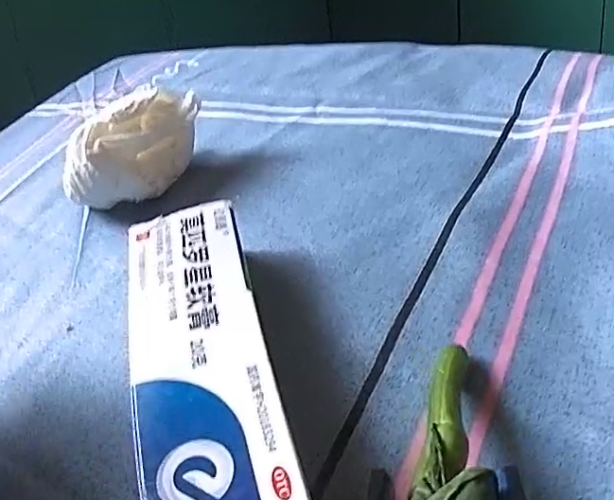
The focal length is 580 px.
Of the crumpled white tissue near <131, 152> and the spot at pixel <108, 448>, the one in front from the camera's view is the spot at pixel <108, 448>.
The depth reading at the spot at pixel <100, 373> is 198mm.
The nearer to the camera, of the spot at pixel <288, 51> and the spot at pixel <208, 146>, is the spot at pixel <208, 146>.
